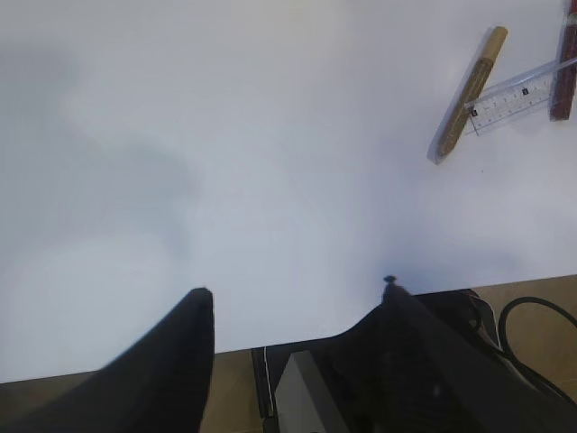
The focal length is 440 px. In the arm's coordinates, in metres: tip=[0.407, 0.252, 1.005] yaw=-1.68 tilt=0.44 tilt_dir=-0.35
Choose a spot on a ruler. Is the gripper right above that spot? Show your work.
Ruler: pixel (526, 94)
Where the gripper would land: (257, 257)
Gap right in the image ≈ 0.232 m
Gap up in the image ≈ 0.144 m
Image right, in the arm's axes = (cos(yaw), sin(yaw)) = (cos(-1.68), sin(-1.68)) = (-0.109, -0.994)
Image up, in the arm's axes = (-sin(yaw), cos(yaw)) = (0.994, -0.109)
Move = gap right · image right + gap up · image up = 0.232 · (-0.109, -0.994) + 0.144 · (0.994, -0.109) = (0.118, -0.246) m
Target = tip + move = (0.407, 0.252) + (0.118, -0.246) = (0.525, 0.006) m
Distance to move = √(0.118² + (-0.246)²) = 0.273 m
Lined up (within 0.02 m)? 0.273 ≥ 0.02, so no
